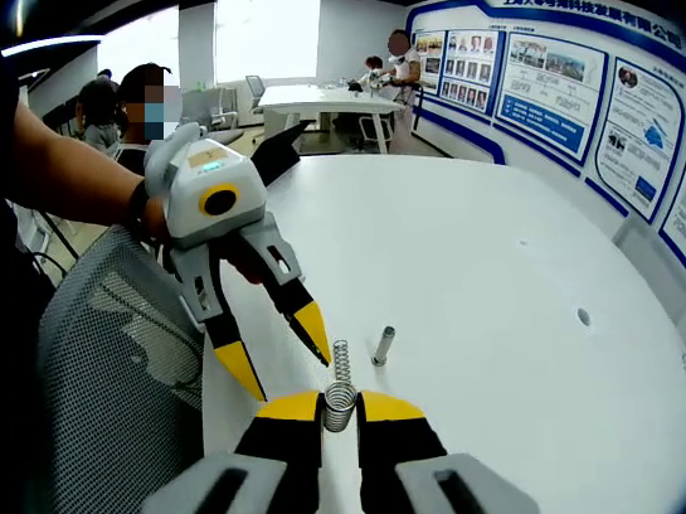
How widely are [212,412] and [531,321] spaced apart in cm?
43.6

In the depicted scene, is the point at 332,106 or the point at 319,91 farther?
the point at 319,91

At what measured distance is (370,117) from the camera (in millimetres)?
2120

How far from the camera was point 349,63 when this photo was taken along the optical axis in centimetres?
350.5

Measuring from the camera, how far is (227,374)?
9.66 inches

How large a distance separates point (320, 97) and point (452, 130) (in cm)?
191.4

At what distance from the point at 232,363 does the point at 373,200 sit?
17.75 inches

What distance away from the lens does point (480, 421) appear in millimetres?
215

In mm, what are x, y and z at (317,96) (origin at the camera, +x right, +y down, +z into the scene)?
(-227, -1477, 2115)

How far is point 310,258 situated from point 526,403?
36.1 cm

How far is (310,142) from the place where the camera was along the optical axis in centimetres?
307.9

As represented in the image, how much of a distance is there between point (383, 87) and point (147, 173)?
2750 mm

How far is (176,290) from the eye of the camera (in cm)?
28.1

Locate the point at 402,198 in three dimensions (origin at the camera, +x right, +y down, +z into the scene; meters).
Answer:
(0.130, -0.129, 0.566)

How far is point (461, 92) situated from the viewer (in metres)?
2.61

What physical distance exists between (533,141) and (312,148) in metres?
2.36

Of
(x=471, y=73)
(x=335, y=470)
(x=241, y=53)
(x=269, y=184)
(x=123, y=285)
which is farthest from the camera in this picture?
(x=241, y=53)

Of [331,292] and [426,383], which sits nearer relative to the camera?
[426,383]

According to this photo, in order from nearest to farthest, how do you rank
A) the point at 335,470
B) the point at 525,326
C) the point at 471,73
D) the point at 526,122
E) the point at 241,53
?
the point at 335,470
the point at 525,326
the point at 526,122
the point at 471,73
the point at 241,53

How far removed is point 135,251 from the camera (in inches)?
8.83

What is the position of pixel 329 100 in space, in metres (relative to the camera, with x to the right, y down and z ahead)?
(-0.110, -1.277, 1.891)

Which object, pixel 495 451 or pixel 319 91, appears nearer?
pixel 495 451

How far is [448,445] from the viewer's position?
198 millimetres
